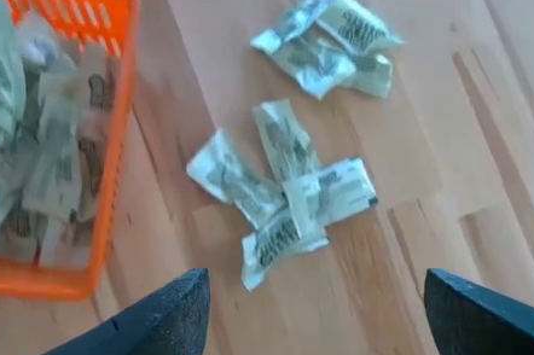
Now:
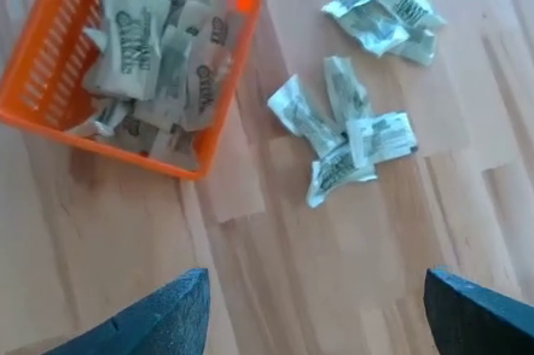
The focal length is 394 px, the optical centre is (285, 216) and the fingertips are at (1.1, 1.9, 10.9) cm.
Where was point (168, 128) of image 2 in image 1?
[66, 217]
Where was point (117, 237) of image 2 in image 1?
[19, 350]
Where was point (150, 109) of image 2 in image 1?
[40, 196]
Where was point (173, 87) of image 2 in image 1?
[63, 167]
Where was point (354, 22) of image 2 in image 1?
[291, 55]
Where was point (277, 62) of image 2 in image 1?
[200, 116]
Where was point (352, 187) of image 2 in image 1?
[298, 259]
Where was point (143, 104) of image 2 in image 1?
[31, 191]
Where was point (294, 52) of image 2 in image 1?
[220, 102]
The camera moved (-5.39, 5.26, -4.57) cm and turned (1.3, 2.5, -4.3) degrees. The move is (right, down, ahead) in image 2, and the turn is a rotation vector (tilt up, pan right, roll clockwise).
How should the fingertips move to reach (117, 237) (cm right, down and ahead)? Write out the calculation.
In image 1: (19, 350)
Lens distortion: small
Corrected for the turn = (19, 350) rotated by (-1.3, -2.5, 4.3) degrees = (-19, 343)
Parallax in x = -19 - 117 = -136 px
Pixels from centre = -19 - 285 = -304 px
Depth = (focal length × move right - pixels from centre × move ahead) / parallax = (394 × (-5.39) - (-304) × (-4.57)) / (-136) = (-2123.66 - 1389.28) / (-136) = -3512.94 / (-136) = 25.8 cm
Right of the camera = (x - centre x) × depth / focal length = (117 - 285) × 25.8 / 394 = -11.0 cm
Down from the camera = (y - centre y) × depth / focal length = (237 - 216) × 25.8 / 394 = 1.4 cm
Offset = (right, down, depth) - fingertips = (-11.0, 1.4, 25.8) - (1.1, 1.9, 10.9) = (-12.1, -0.5, 14.9) cm
Would closing now pinch that exact spot? no
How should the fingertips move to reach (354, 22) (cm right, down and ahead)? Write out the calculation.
In image 1: (291, 55)
Lens distortion: small
Corrected for the turn = (291, 55) rotated by (-1.3, -2.5, 4.3) degrees = (285, 66)
Parallax in x = 285 - 354 = -69 px
Pixels from centre = 285 - 285 = 0 px
Depth = (focal length × move right - pixels from centre × move ahead) / parallax = (394 × (-5.39) - 0 × (-4.57)) / (-69) = (-2123.66 - 0) / (-69) = -2123.66 / (-69) = 30.8 cm
Right of the camera ≈ 5.4 cm
Down from the camera ≈ -15.3 cm
Offset = (right, down, depth) - fingertips = (5.4, -15.3, 30.8) - (1.1, 1.9, 10.9) = (4.3, -17.2, 19.9) cm
Would closing now pinch that exact spot? no
